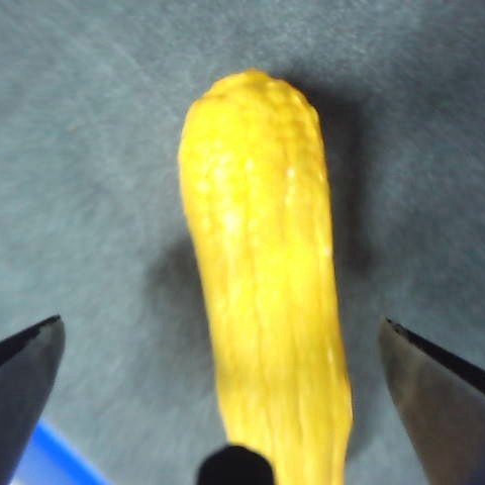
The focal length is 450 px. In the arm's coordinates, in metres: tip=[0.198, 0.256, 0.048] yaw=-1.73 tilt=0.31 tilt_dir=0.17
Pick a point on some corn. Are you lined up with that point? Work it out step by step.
Corn: pixel (268, 274)
Spot straight below the gripper: (233, 350)
Offset right in the image ~ 0.010 m
Offset up in the image ~ 0.022 m
Image right, in the arm's axes = (cos(yaw), sin(yaw)) = (cos(-1.73), sin(-1.73)) = (-0.159, -0.987)
Image up, in the arm's axes = (-sin(yaw), cos(yaw)) = (0.987, -0.159)
Move = offset right * image right + offset up * image up = 0.010 * (-0.159, -0.987) + 0.022 * (0.987, -0.159) = (0.020, -0.013) m
Target = tip + move = (0.198, 0.256) + (0.020, -0.013) = (0.218, 0.243) m
Distance to move = sqrt(0.020**2 + (-0.013)**2) = 0.024 m
Lined up (within 0.02 m)? 0.024 >= 0.02, so no
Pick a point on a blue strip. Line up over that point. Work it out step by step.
Blue strip: pixel (62, 445)
Spot straight below the gripper: (233, 350)
Offset right in the image ~ -0.069 m
Offset up in the image ~ -0.055 m
Image right, in the arm's axes = (cos(yaw), sin(yaw)) = (cos(-1.73), sin(-1.73)) = (-0.159, -0.987)
Image up, in the arm's axes = (-sin(yaw), cos(yaw)) = (0.987, -0.159)
Move = offset right * image right + offset up * image up = -0.069 * (-0.159, -0.987) + (-0.055) * (0.987, -0.159) = (-0.043, 0.077) m
Target = tip + move = (0.198, 0.256) + (-0.043, 0.077) = (0.155, 0.333) m
Distance to move = sqrt((-0.043)**2 + 0.077**2) = 0.088 m
Lined up before the move (within 0.02 m)? 0.088 >= 0.02, so no
